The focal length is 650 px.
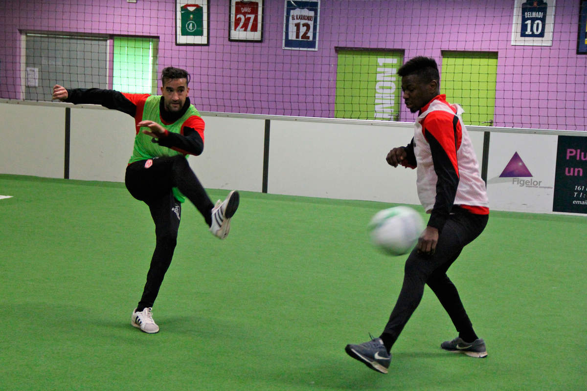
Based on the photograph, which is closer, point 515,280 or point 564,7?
point 515,280

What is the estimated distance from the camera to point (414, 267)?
273 centimetres

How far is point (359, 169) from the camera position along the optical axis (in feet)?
27.9

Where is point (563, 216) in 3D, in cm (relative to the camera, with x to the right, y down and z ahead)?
(326, 25, 787)

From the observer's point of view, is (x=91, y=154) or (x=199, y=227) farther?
(x=91, y=154)

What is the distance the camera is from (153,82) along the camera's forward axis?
12.4m

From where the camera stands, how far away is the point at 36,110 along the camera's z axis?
30.1 feet

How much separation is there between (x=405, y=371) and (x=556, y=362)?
0.74 metres

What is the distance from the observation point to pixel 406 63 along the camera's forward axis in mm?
2814

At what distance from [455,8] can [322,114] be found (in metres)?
2.95

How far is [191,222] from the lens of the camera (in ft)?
21.3

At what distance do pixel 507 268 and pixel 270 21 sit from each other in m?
8.07

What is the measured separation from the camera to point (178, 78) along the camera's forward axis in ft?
10.9

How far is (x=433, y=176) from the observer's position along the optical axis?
277 cm

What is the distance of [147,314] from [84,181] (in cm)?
618

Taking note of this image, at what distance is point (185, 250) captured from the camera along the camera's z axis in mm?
5230

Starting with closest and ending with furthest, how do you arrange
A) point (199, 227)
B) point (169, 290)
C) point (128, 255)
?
point (169, 290) < point (128, 255) < point (199, 227)

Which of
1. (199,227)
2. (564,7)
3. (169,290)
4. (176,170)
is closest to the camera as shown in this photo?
(176,170)

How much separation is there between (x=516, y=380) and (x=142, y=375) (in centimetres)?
159

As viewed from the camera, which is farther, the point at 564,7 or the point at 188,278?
the point at 564,7

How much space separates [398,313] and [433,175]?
1.96 feet

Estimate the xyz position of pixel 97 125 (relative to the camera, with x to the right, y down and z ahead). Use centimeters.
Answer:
(-272, -97, 907)

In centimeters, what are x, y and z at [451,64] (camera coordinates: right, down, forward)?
(281, -233, 1165)
